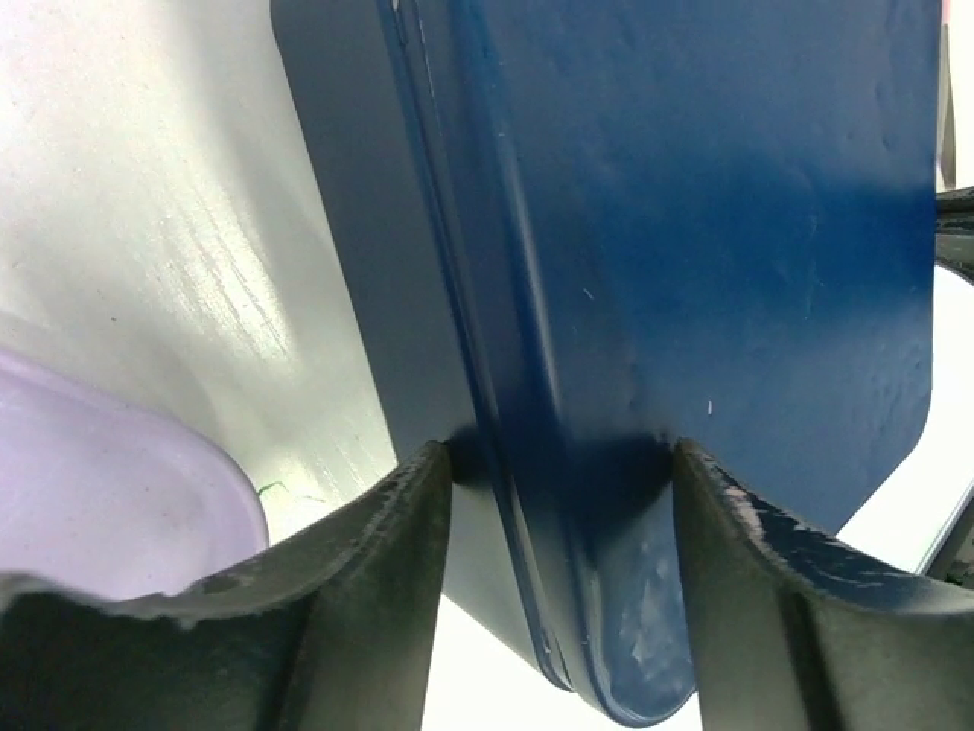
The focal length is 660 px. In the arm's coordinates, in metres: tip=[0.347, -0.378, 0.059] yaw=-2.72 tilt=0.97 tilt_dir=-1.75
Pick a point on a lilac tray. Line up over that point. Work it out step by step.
Lilac tray: pixel (78, 494)
Going straight down, the gripper lands at: (562, 449)
Error right in the image: about -0.087 m
Error up in the image: about -0.003 m
Image right, in the arm's axes = (cos(yaw), sin(yaw)) = (cos(-2.72), sin(-2.72)) = (-0.912, -0.409)
Image up, in the arm's axes = (-sin(yaw), cos(yaw)) = (0.409, -0.912)
Move = error right * image right + error up * image up = -0.087 * (-0.912, -0.409) + (-0.003) * (0.409, -0.912) = (0.078, 0.038) m
Target = tip + move = (0.347, -0.378) + (0.078, 0.038) = (0.425, -0.340) m
Distance to move = sqrt(0.078^2 + 0.038^2) = 0.087 m
Lined up before moving (within 0.02 m)? 0.087 >= 0.02, so no
